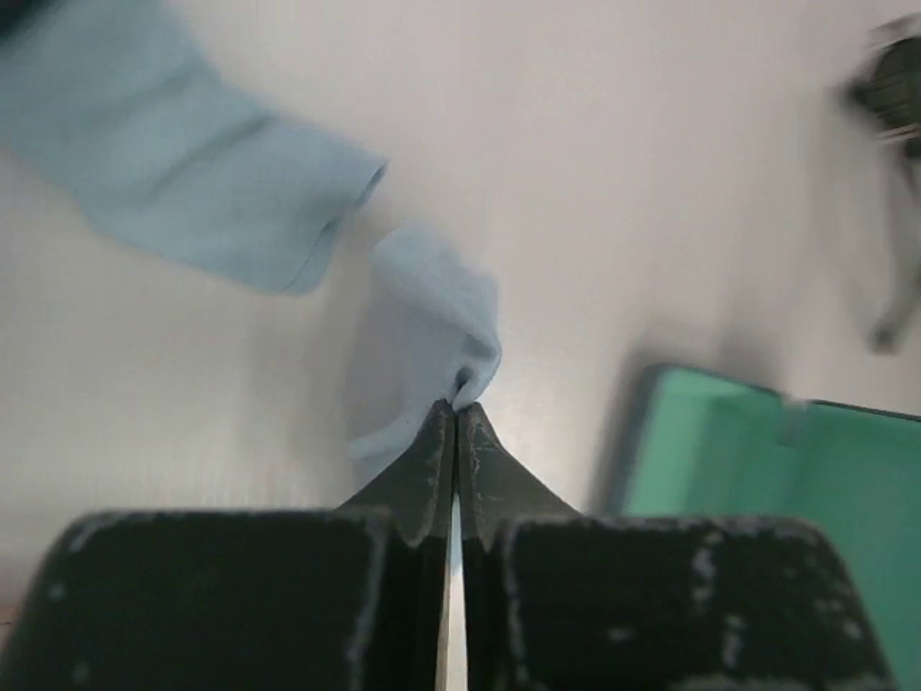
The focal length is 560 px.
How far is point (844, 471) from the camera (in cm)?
21.1
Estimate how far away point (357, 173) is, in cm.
17.7
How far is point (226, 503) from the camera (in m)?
0.18
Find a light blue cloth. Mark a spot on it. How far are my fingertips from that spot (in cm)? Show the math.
Where the fingertips would meet: pixel (455, 412), depth ≈ 14.9 cm
Light blue cloth: pixel (180, 166), depth ≈ 16.7 cm
Ahead = object depth - fingertip depth = 16.7 - 14.9 = 1.8 cm
Right of the fingertips ≈ -8.3 cm
Down from the fingertips ≈ -7.2 cm
Total distance = √(ahead² + right² + down²) = √(1.8² + (-8.3)² + (-7.2)²) = 11.1 cm
